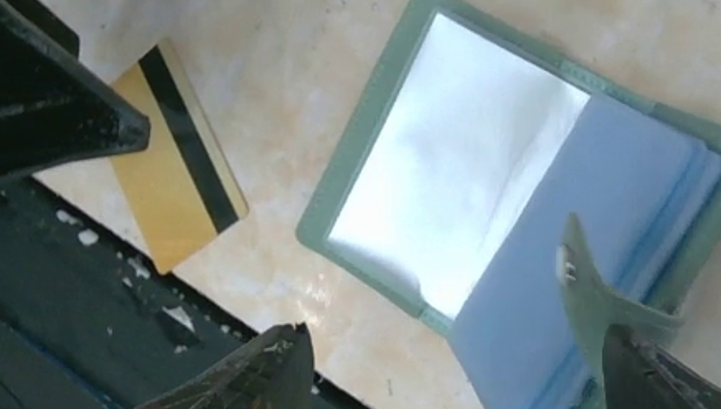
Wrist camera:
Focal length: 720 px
i need the depth for the spot at <639, 264>
[cm] Reply in plain English. That's 21.0 centimeters.
How far into the scene is the spot at <655, 178>, counting from the camera (cm)? Reply in plain English. That's 20.7 centimeters.
the depth at the spot at <622, 182> (cm)? Reply in plain English. It's about 21.3 centimeters away.
Let me know the depth of the spot at <294, 71>. [cm] Reply in plain English. Depth: 28.5 centimeters.
